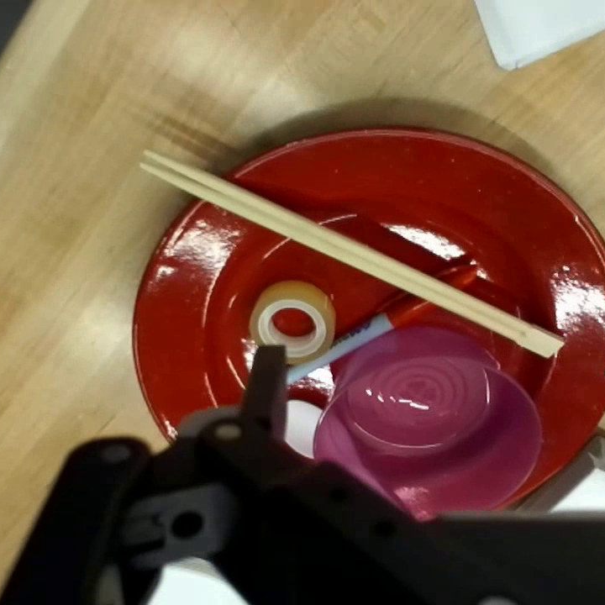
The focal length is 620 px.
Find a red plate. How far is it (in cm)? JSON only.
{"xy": [509, 189], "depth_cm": 28.2}
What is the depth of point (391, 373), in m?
0.352
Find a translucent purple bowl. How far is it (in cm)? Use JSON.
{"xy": [425, 404], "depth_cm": 36.3}
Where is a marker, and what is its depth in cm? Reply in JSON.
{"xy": [355, 339], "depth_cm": 33.6}
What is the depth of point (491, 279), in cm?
32.2
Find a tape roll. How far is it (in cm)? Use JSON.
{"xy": [318, 307], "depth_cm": 32.4}
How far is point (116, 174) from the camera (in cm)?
30.3
